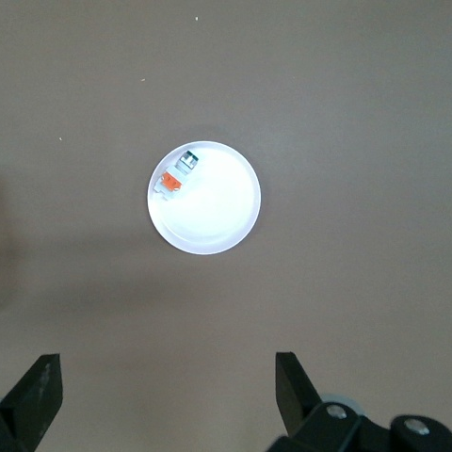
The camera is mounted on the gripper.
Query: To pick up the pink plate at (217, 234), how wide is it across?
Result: 18.7 centimeters
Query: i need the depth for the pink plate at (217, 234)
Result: 61.4 centimeters
